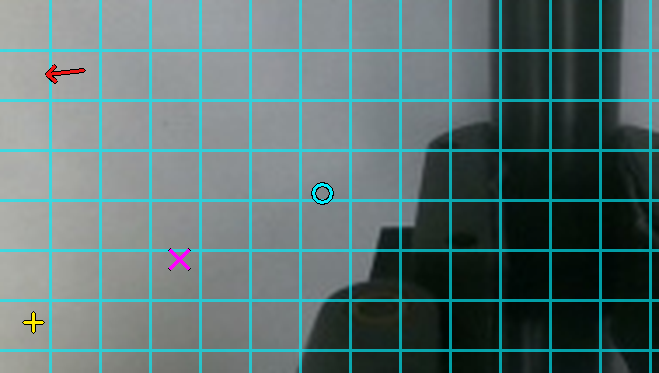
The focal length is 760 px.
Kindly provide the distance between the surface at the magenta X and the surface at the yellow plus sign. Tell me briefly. Roughly 0.025m in a straight line.
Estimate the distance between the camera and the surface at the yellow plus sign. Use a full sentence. The camera is 0.126m from the surface at the yellow plus sign.
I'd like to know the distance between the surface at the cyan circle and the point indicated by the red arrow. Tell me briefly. It comes to 0.042m.
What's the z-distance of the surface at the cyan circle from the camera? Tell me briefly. About 0.111m.
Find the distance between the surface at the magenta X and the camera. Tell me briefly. Somewhere near 0.119m.
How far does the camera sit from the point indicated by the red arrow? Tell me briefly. 0.117m or so.
